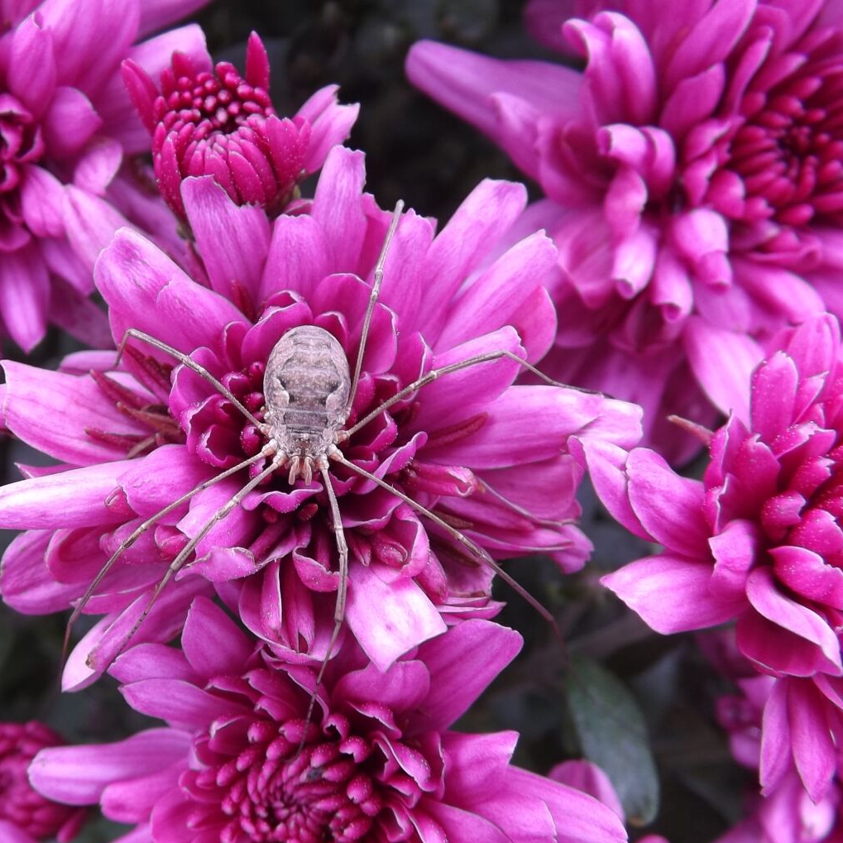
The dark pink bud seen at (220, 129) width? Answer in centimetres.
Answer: 1.4
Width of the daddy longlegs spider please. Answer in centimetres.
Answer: 3.3
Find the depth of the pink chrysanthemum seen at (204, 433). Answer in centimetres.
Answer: 8.1
